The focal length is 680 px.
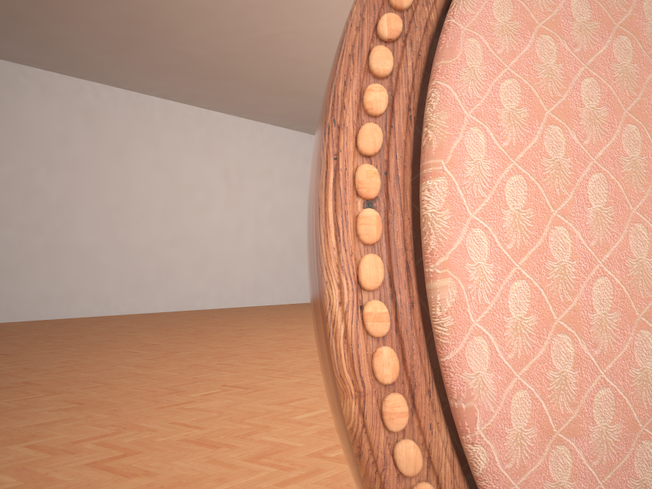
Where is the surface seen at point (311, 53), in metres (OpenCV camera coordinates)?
(-0.21, -2.86, 10.25)

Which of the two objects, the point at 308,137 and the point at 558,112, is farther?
the point at 308,137

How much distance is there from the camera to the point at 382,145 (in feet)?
0.72

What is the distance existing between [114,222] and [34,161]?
1.72 meters

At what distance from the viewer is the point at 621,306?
21 cm

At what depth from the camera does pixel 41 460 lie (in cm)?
261

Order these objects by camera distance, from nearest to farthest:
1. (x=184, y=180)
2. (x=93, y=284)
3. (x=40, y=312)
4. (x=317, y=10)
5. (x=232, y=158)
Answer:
(x=317, y=10) < (x=40, y=312) < (x=93, y=284) < (x=184, y=180) < (x=232, y=158)

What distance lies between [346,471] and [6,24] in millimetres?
8574

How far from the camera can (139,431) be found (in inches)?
121

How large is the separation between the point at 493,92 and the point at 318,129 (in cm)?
6

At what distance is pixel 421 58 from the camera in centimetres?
23

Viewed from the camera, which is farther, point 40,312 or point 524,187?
point 40,312

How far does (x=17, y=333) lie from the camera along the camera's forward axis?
8332mm

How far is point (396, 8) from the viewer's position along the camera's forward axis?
0.23 m

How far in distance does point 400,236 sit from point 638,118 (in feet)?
0.28

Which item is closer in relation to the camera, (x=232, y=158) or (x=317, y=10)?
(x=317, y=10)

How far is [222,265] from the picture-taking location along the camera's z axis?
544 inches

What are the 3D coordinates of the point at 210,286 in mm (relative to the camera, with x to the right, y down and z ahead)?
(-2323, 844, 13542)

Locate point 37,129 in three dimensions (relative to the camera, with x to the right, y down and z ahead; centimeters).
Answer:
(-458, -182, 1077)

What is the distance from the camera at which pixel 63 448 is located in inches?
109

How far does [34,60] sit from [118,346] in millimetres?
5839

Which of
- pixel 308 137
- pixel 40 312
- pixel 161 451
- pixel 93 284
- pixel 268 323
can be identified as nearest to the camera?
pixel 161 451

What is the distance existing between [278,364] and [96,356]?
1.76 metres
